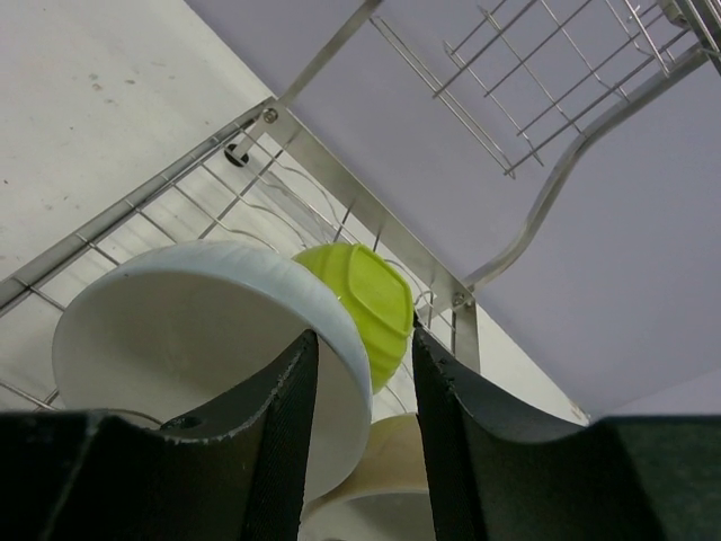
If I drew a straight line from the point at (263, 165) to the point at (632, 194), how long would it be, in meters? about 0.466 meters
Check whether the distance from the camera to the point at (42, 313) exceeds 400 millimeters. nope
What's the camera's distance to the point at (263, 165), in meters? about 0.454 meters
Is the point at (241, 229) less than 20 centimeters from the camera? nope
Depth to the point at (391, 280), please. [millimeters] about 319 millimeters
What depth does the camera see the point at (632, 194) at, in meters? about 0.571 meters
